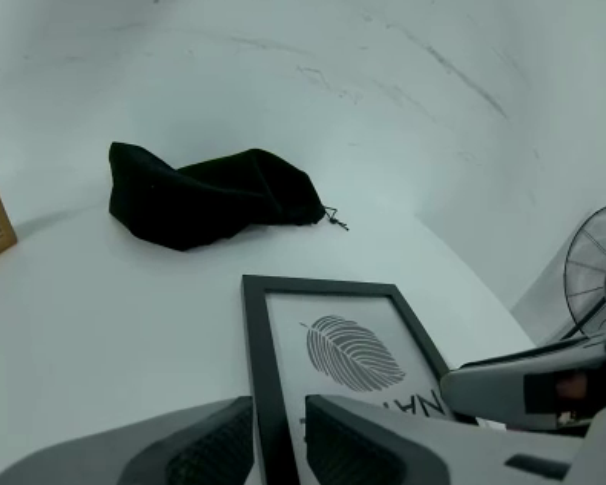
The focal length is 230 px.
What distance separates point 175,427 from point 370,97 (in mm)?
473

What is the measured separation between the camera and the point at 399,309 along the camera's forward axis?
20.3cm

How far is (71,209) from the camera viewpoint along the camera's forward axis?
197 mm

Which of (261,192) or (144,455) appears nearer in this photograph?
(144,455)

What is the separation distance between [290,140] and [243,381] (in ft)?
1.200

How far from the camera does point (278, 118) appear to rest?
14.05 inches

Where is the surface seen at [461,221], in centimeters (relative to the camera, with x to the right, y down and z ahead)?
(44.7, -7.1, 60.9)

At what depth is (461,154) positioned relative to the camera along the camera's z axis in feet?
1.577

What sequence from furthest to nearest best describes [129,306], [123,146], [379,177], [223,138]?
[379,177] > [223,138] > [123,146] > [129,306]

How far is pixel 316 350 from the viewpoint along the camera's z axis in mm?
142

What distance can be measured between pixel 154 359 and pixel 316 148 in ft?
1.283

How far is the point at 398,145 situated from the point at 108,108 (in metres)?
0.495

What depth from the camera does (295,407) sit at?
10.9 centimetres

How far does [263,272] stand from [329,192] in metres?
0.289

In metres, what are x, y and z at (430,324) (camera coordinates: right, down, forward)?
(0.135, 0.081, 0.219)

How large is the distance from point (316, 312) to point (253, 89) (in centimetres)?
33.2

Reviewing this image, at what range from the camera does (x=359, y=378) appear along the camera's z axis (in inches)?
5.24

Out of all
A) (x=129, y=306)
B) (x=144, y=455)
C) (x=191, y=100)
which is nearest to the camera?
(x=144, y=455)

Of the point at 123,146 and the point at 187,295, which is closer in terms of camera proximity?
the point at 187,295

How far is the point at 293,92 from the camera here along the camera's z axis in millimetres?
341

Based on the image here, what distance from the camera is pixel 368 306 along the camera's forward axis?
7.69 inches

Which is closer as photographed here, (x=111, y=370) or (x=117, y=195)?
(x=111, y=370)

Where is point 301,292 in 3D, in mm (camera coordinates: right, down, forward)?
(-1, 40, 182)
